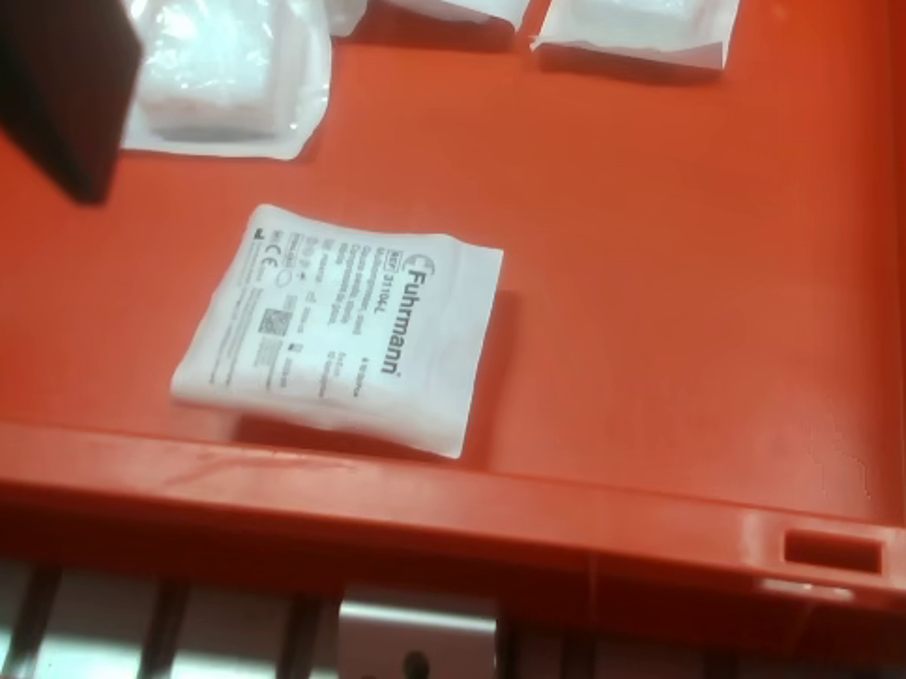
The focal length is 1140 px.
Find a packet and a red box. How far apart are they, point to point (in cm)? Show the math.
Packet: at (336, 328), depth ≈ 34.4 cm
Red box: at (772, 425), depth ≈ 35.6 cm
Difference in the image plane ≈ 13.7 cm
Depth difference = 35.6 − 34.4 = 1.2 cm
Straight-line distance = √(difference in the image plane² + depth difference²) = √(13.7² + 1.2²) = 13.8 cm
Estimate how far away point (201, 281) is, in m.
0.39
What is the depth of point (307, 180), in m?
0.41
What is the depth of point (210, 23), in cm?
41.2
